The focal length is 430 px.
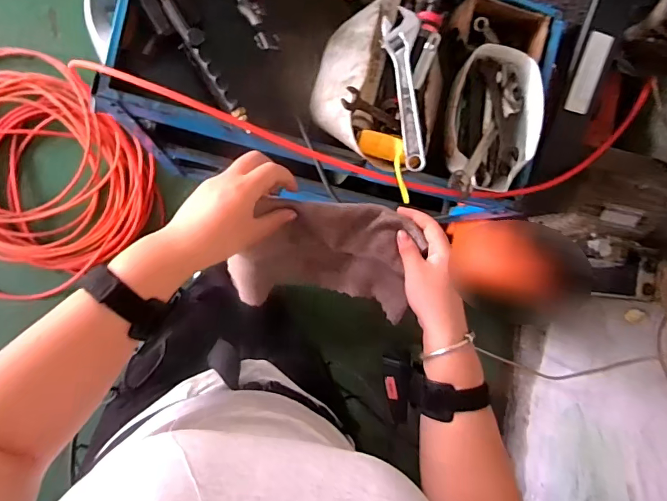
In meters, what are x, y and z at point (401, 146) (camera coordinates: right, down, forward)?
(0.102, -0.156, 0.652)

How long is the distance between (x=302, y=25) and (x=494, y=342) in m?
1.237

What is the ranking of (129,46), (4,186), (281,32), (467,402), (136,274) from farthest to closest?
(4,186) > (281,32) > (129,46) > (467,402) > (136,274)

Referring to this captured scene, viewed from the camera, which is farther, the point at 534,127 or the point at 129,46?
the point at 534,127

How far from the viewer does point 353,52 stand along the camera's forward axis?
0.670 metres

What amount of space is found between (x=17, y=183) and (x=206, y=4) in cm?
92.0

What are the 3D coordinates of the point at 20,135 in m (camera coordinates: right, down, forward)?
(-0.889, -0.326, 1.235)

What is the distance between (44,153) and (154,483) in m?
1.355

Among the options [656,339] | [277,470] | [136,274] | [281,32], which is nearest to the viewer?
[277,470]

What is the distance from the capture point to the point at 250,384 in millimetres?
469

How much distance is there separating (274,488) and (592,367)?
1.271 m

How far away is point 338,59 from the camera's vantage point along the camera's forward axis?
2.226 ft

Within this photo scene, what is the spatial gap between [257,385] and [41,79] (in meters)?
1.228

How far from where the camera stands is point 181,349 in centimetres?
84.1

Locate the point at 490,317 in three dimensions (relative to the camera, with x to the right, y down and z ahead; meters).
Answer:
(0.552, 0.233, 1.523)

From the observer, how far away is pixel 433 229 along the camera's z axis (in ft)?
1.479

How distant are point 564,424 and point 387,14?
121.8 cm

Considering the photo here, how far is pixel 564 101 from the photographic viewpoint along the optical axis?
786 mm

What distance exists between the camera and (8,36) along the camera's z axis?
124.0 cm

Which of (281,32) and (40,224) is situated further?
(40,224)

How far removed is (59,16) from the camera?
4.130 feet

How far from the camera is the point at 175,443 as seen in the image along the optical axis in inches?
10.26
